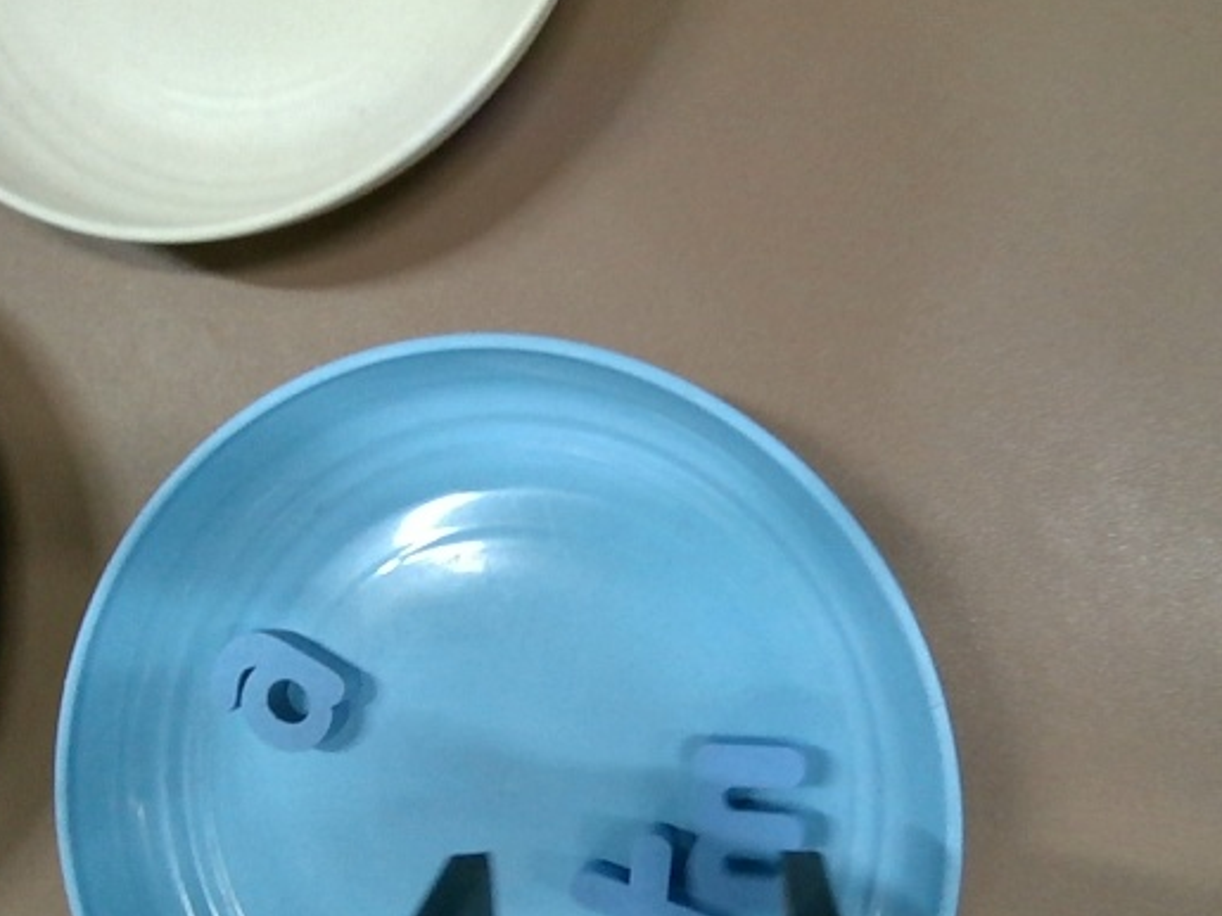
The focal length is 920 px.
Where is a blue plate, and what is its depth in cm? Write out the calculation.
Pixel: (573, 573)
Opposite edges: (60, 728), (947, 728)
Size in pixels = 947 - 60 = 887 px
True size ≈ 19.5 cm
Depth = focal length · true size / size in pixels = 920 · 19.5 / 887 = 20.2 cm
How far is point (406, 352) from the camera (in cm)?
19.2
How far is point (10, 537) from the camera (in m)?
0.237
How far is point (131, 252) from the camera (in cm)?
23.1
